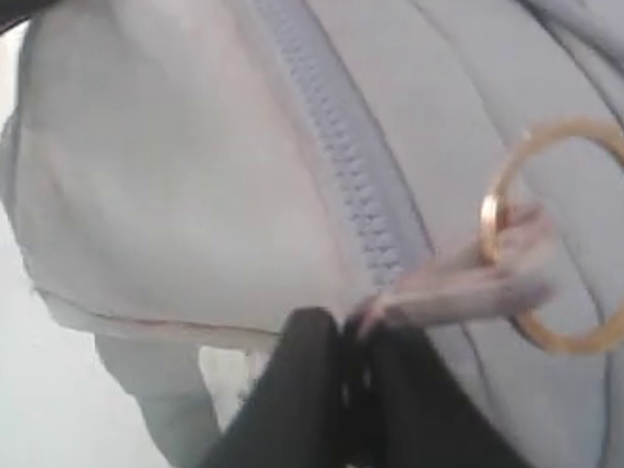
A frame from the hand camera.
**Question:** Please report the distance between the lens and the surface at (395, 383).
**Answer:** 9.7 cm

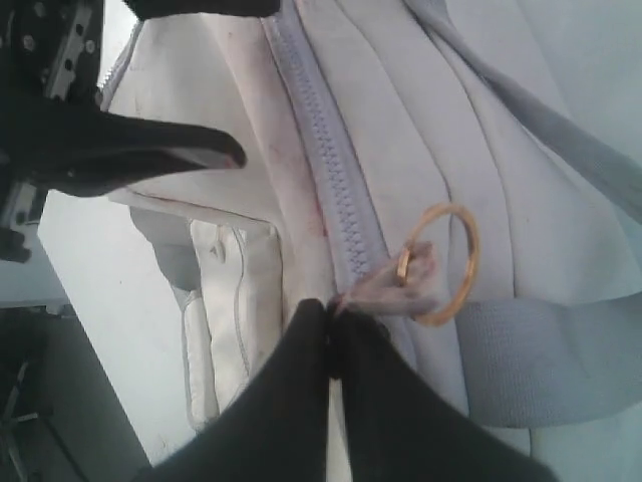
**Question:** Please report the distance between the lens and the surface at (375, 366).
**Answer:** 8.6 cm

